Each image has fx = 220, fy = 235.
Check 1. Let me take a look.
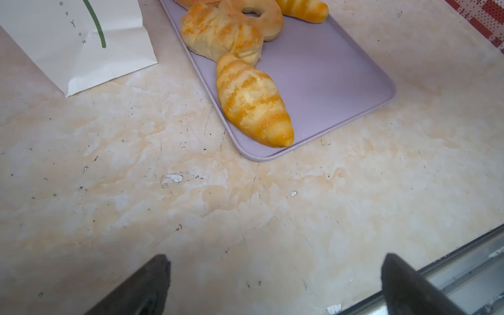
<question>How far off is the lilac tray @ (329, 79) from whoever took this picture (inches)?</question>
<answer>~12.4 in</answer>
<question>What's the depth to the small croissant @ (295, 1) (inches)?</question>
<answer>~14.0 in</answer>
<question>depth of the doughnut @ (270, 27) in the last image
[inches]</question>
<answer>~12.6 in</answer>
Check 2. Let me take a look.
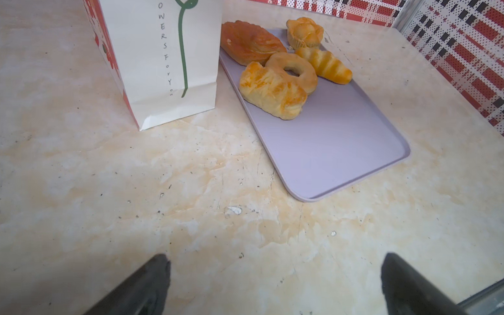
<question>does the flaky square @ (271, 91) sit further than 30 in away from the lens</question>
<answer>No</answer>
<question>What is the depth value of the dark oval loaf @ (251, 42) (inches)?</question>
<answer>~15.5 in</answer>
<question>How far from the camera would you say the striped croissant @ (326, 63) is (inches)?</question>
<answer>~16.8 in</answer>
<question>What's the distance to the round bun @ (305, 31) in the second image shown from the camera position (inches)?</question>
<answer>~17.9 in</answer>
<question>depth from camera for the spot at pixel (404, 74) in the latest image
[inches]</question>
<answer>~21.3 in</answer>
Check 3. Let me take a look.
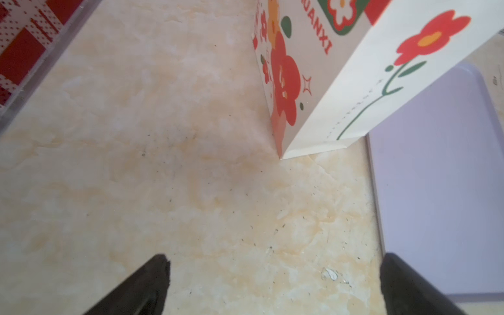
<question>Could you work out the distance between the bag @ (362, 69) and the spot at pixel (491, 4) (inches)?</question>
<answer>~2.6 in</answer>
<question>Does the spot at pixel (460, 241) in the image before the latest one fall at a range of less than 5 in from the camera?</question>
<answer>No</answer>
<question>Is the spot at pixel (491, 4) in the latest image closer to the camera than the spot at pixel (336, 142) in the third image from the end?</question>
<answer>Yes</answer>
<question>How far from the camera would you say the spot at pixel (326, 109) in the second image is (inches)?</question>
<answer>~15.5 in</answer>
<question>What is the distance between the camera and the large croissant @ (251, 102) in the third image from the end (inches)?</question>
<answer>~9.2 in</answer>
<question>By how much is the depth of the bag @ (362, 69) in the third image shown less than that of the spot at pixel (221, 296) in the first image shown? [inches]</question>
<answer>2.5 in</answer>
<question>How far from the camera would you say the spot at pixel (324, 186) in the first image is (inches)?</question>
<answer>~9.6 in</answer>
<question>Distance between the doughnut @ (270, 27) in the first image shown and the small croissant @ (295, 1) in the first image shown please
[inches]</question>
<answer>~3.4 in</answer>
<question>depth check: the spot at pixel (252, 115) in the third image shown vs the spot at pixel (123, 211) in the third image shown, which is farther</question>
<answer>The spot at pixel (252, 115) in the third image shown</answer>
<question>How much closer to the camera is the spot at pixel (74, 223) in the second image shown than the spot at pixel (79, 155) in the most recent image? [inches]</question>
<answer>2.0 in</answer>
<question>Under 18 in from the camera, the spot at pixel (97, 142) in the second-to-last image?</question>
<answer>Yes</answer>
